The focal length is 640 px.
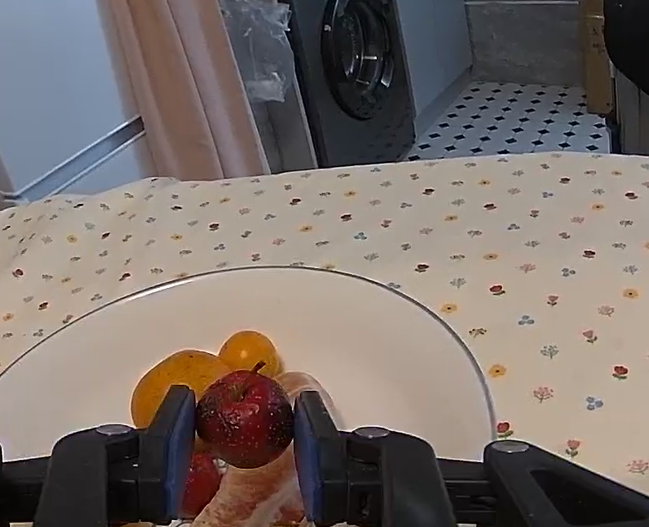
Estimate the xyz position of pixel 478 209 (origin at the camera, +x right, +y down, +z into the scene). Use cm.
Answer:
(9.2, -3.2, 37.4)

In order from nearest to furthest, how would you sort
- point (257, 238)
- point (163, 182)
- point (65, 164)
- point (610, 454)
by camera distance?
1. point (610, 454)
2. point (257, 238)
3. point (163, 182)
4. point (65, 164)

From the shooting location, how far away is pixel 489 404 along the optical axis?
195 mm

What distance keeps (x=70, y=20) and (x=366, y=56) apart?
40.46 inches

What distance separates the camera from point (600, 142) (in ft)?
6.49

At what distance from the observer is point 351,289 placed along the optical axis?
266 mm

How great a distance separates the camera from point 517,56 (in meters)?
2.53

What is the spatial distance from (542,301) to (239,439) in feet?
0.66

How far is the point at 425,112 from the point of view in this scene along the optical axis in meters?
2.29

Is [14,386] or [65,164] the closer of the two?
[14,386]

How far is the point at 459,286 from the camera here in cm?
31.5

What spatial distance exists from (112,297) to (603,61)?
7.165 feet

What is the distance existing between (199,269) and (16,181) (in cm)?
76.2

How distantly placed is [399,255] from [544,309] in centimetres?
9.4

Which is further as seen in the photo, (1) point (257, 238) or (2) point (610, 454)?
(1) point (257, 238)

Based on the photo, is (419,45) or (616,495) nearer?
(616,495)

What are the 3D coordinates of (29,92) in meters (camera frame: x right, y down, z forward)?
(-0.498, -0.294, 0.980)

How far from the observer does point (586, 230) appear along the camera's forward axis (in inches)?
13.11

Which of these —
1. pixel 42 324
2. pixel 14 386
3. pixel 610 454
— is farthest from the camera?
pixel 42 324

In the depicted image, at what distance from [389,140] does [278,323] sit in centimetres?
182.0

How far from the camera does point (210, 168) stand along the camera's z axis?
129.1cm

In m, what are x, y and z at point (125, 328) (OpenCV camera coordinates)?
(-0.090, 0.030, 0.280)

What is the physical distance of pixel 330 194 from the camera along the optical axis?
1.397ft
